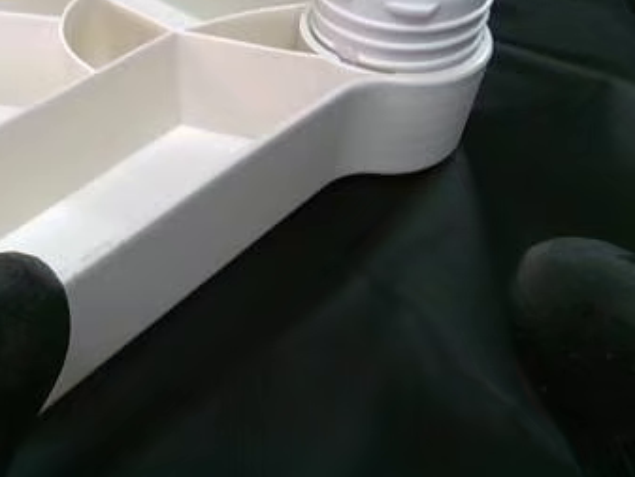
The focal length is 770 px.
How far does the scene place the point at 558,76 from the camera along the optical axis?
0.239 meters

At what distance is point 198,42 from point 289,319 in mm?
72

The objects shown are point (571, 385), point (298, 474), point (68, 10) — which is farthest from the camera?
point (68, 10)

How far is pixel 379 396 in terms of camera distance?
155 millimetres

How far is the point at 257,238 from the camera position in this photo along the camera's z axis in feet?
0.593

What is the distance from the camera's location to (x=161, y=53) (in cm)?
18.2

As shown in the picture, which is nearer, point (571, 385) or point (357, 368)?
point (571, 385)

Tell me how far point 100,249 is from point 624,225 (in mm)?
135

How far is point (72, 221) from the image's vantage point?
6.62 inches

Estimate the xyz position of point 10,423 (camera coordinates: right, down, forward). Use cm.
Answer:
(-3.3, 2.0, 7.9)

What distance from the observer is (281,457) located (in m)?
0.142

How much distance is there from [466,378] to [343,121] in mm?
66

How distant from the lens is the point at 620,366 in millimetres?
80

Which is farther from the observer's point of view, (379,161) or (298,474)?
(379,161)

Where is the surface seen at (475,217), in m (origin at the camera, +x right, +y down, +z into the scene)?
(0.038, -0.005, 0.195)

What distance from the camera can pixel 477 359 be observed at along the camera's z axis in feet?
0.539

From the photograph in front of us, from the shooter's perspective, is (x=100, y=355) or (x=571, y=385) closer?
(x=571, y=385)

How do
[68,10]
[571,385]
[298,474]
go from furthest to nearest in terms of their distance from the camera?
[68,10]
[298,474]
[571,385]

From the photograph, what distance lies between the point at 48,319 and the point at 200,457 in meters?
0.060

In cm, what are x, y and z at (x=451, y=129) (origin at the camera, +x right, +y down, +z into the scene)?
(3.4, -2.8, 20.2)

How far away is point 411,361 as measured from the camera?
6.38 inches

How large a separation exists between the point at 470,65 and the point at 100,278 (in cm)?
10.8

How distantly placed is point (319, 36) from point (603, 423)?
129mm
